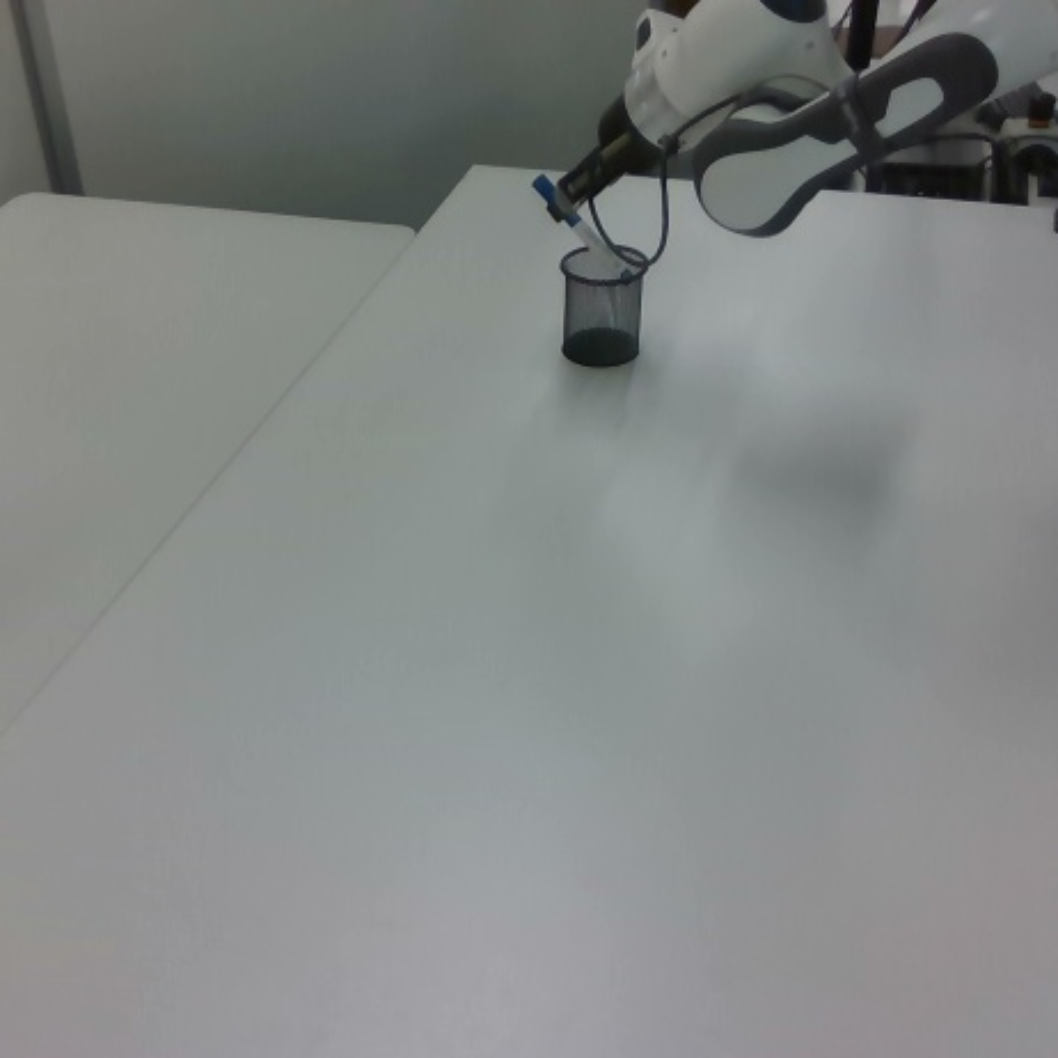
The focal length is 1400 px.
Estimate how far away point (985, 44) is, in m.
0.98
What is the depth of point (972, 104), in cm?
100.6
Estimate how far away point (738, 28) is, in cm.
112.7
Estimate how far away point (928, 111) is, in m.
1.02
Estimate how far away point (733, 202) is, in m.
1.13
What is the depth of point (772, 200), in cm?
111.9
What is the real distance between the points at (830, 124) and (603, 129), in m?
0.28
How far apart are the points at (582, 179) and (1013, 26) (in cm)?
43.0
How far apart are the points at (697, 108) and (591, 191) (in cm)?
17.6
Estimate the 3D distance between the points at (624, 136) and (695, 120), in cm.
7.9
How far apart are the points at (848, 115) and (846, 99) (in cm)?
1.2
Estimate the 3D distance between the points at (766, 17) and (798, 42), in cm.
3.7
